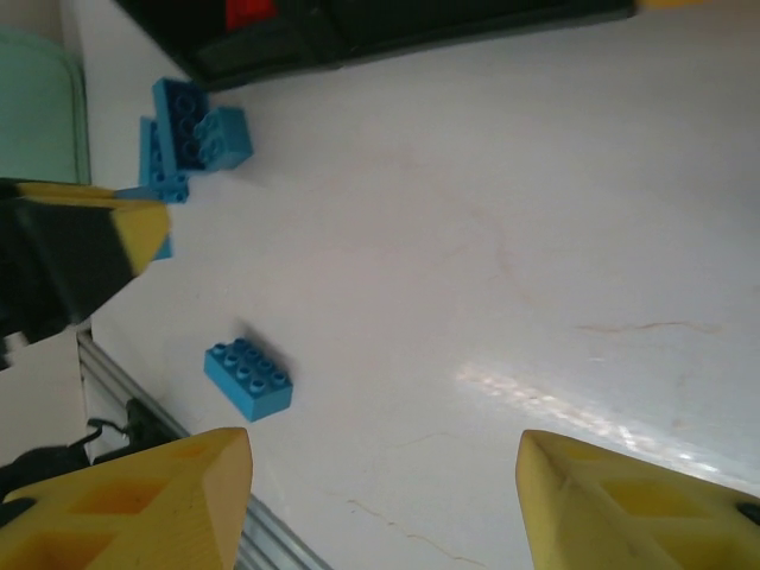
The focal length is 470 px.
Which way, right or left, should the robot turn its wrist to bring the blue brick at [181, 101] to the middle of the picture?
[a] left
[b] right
[a] left
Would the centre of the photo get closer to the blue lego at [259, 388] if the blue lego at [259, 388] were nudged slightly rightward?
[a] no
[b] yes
[b] yes
